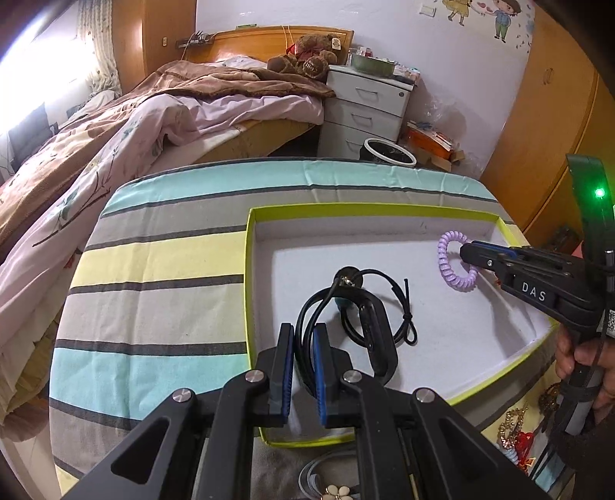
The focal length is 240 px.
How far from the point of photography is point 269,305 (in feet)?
0.506

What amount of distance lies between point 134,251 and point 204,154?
0.501m

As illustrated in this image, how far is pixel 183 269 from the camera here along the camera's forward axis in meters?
0.165

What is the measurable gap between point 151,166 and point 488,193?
72.1cm

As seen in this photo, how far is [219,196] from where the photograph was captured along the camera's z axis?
219 millimetres

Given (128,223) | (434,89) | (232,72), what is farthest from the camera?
(434,89)

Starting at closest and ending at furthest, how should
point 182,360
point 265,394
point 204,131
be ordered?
point 265,394, point 182,360, point 204,131

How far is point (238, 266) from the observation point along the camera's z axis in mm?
172

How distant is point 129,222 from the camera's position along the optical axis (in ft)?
0.619

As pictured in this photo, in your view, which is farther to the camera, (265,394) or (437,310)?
(437,310)

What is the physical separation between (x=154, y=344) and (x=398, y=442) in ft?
0.486

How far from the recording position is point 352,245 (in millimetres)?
192

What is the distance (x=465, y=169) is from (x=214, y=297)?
1684 mm

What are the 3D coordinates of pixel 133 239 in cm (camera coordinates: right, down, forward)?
(-16.0, -2.8, 17.7)

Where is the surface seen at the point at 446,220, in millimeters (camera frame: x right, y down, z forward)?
(143, -49, 205)

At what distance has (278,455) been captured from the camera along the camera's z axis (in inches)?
3.91

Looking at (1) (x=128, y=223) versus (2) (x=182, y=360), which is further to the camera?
(1) (x=128, y=223)

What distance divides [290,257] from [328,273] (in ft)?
0.103

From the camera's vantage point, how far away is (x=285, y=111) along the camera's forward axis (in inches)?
28.86

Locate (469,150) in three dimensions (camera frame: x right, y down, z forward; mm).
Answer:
(1060, -762, 1108)

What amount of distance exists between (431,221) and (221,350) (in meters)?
0.211

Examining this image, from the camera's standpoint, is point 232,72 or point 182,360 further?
point 232,72

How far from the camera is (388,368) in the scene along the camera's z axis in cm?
11.1
